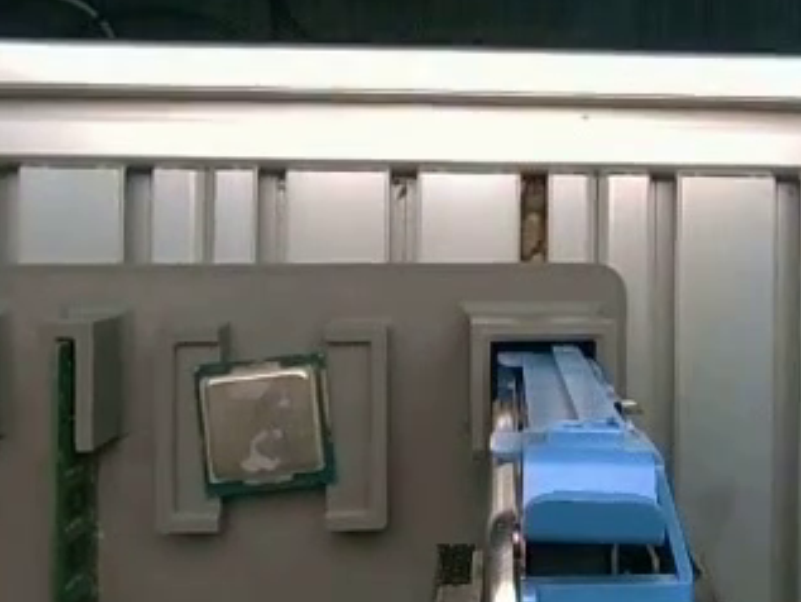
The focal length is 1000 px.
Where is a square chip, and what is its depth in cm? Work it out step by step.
Pixel: (261, 408)
Opposite edges: (258, 362), (271, 488)
Size in pixels = sqrt((271 - 258)^2 + (488 - 362)^2) = 127 px
True size: about 3.6 cm
Distance = focal length * true size / size in pixels = 1000 * 3.6 / 127 = 28.3 cm
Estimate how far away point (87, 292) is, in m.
0.297
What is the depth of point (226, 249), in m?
0.304
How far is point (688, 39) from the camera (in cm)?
119.7
